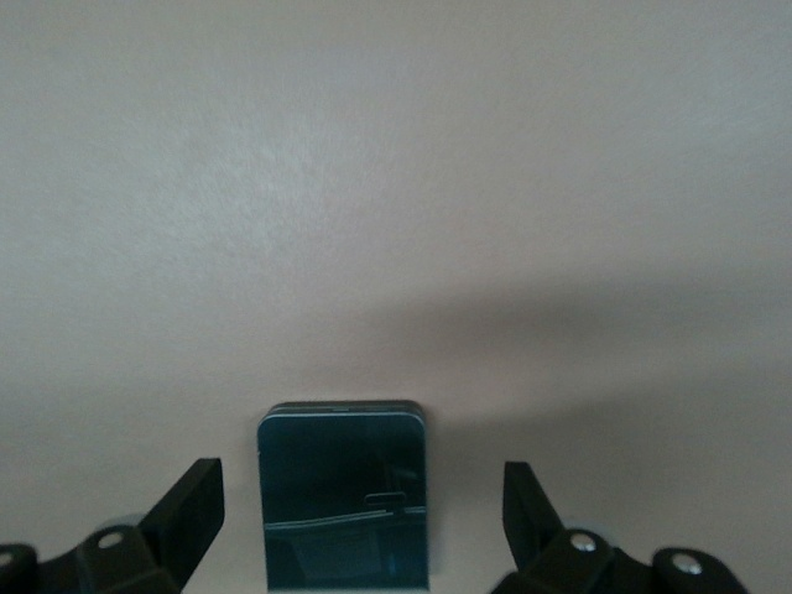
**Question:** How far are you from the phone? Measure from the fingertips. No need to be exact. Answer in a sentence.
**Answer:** The phone sits 4 centimeters from the gripper's fingertips.

